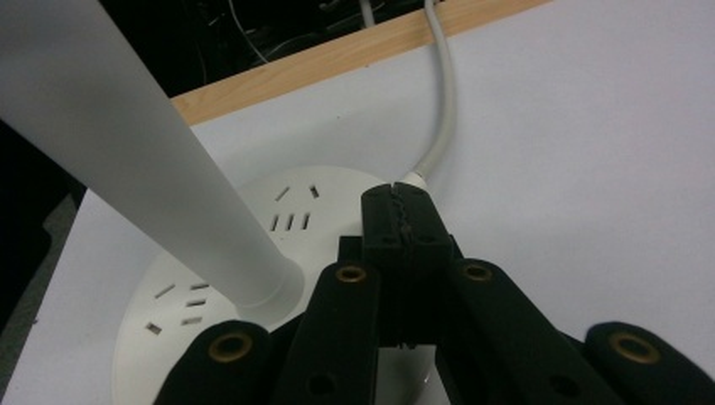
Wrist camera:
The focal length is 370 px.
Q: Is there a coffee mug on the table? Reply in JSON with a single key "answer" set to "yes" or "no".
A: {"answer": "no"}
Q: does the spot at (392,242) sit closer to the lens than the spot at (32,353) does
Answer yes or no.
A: yes
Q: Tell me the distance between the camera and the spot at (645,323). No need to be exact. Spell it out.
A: one hundred fourteen millimetres
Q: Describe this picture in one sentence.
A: A black gripper reaches over a white tabletop towards a round white base with power socket slots, a thick pale post rising from it and a pale cord running off behind it.
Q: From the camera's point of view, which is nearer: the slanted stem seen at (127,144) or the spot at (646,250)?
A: the slanted stem seen at (127,144)
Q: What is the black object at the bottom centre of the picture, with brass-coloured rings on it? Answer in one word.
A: Gripper
